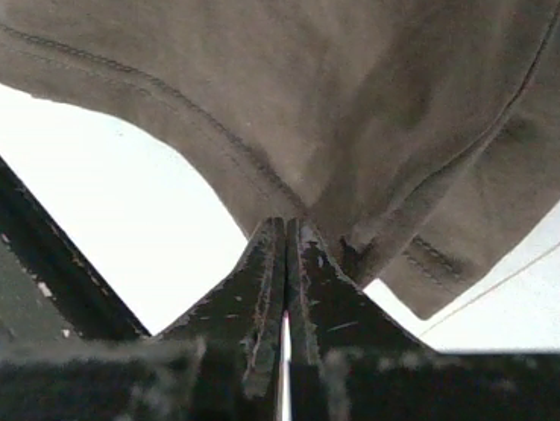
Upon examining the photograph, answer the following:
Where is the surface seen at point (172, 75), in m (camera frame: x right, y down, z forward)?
(-0.031, -0.039, 0.186)

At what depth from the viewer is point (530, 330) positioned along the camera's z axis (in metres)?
0.17

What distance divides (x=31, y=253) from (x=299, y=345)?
0.767ft

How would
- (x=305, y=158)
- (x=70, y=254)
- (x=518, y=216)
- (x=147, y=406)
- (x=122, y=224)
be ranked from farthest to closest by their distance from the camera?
(x=70, y=254)
(x=122, y=224)
(x=305, y=158)
(x=518, y=216)
(x=147, y=406)

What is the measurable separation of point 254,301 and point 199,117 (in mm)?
104

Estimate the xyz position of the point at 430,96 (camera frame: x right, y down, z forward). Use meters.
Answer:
(0.036, -0.027, 0.153)

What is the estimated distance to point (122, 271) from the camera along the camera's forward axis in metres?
0.25

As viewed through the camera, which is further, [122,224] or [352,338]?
[122,224]

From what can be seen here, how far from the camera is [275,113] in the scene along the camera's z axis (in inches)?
7.06

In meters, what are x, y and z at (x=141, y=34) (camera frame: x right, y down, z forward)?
(-0.039, -0.050, 0.183)

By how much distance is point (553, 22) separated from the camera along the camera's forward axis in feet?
0.43

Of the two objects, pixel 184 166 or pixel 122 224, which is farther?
pixel 122 224

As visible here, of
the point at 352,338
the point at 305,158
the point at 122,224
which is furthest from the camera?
the point at 122,224

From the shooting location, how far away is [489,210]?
0.16 m

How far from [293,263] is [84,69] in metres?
0.11

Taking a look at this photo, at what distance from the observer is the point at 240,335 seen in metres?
0.08

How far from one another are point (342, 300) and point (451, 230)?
7.8 centimetres

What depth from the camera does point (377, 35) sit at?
0.16 meters

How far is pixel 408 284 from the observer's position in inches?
6.94

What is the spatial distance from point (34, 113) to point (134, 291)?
3.07 inches

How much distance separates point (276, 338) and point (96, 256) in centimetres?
18.8

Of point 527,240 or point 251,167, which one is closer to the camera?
point 527,240

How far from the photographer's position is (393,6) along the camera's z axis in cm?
15.3
